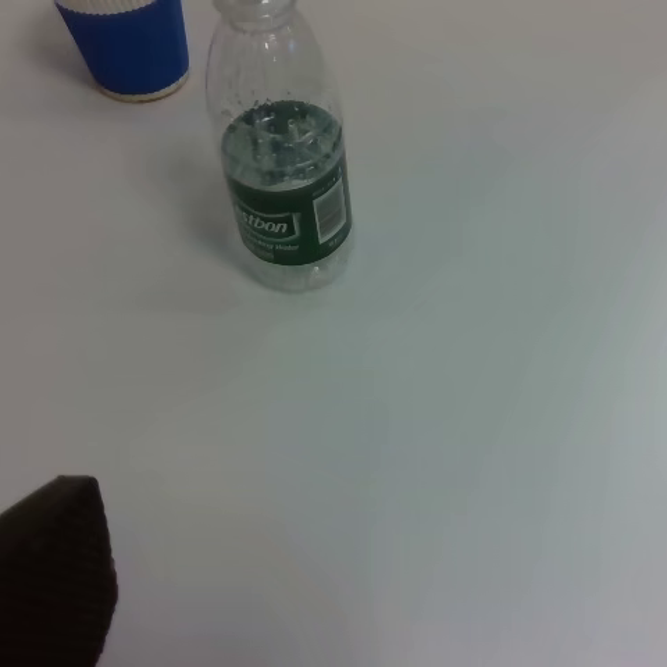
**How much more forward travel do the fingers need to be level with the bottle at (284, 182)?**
Around 28.0 cm to go.

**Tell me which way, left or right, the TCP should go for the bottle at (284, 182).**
Hmm, left.

